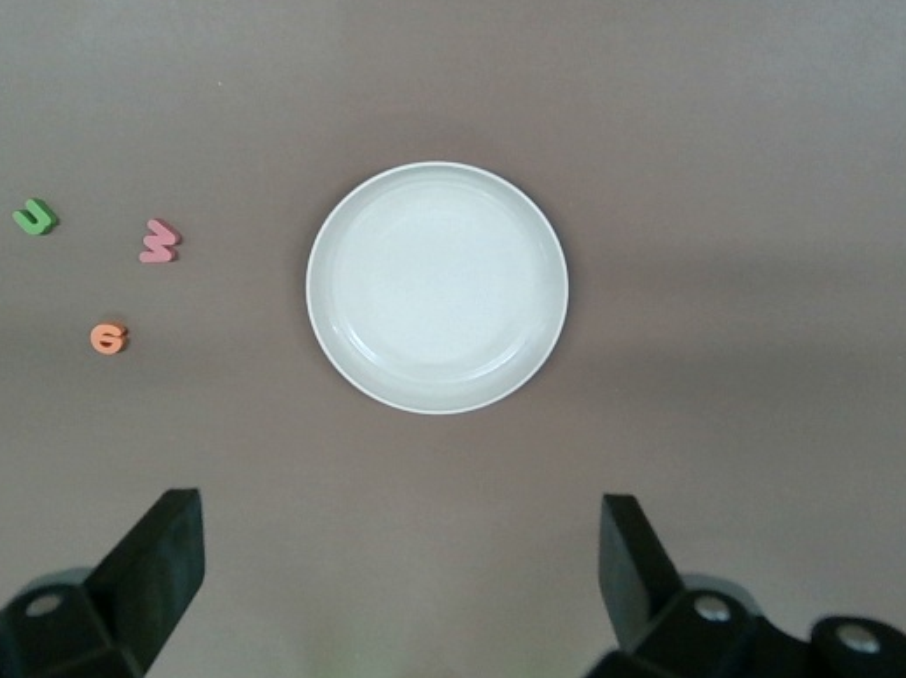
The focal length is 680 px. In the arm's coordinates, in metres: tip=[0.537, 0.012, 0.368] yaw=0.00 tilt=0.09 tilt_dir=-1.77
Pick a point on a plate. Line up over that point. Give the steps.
Plate: at (438, 273)
Where the gripper would land: (442, 243)
Error right in the picture ~ -0.003 m
Error up in the picture ~ -0.024 m
Picture right, in the arm's axes = (cos(yaw), sin(yaw)) = (cos(0.00), sin(0.00)) = (1.000, 0.000)
Picture up, in the arm's axes = (-sin(yaw), cos(yaw)) = (0.000, 1.000)
Move = error right * picture right + error up * picture up = -0.003 * (1.000, 0.000) + (-0.024) * (0.000, 1.000) = (-0.003, -0.024) m
New position = tip + move = (0.537, 0.012) + (-0.003, -0.024) = (0.534, -0.012) m
Distance to move = sqrt((-0.003)**2 + (-0.024)**2) = 0.024 m
Lined up already (within 0.02 m)? 0.024 >= 0.02, so no
